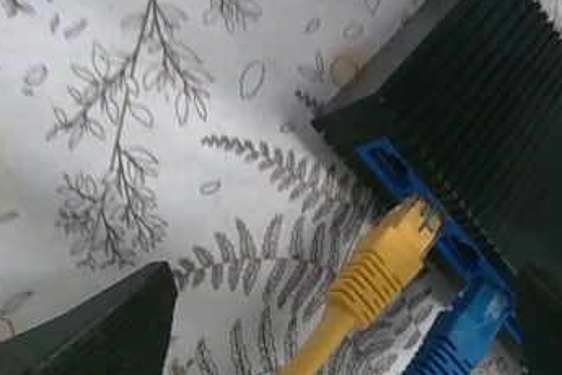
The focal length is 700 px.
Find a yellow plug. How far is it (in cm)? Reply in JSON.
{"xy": [385, 263], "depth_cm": 16.0}
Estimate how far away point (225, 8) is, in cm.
17.7
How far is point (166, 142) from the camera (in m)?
0.167
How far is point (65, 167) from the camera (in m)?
0.156
